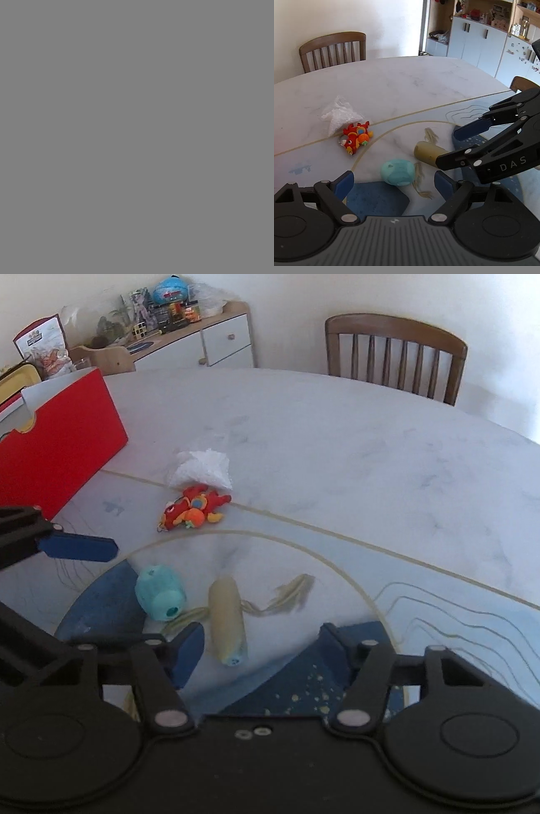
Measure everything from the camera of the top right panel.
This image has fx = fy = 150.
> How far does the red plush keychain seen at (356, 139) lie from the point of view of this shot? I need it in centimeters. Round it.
I'd estimate 19 cm.
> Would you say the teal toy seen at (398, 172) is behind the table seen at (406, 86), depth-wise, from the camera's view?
No.
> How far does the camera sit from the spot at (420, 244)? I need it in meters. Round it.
About 0.04 m from the camera.
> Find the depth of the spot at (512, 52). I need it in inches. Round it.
Depth: 54 in.
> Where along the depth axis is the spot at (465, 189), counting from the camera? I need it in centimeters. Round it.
Its depth is about 9 cm.
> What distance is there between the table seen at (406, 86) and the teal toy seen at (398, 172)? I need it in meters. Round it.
It's about 0.23 m.
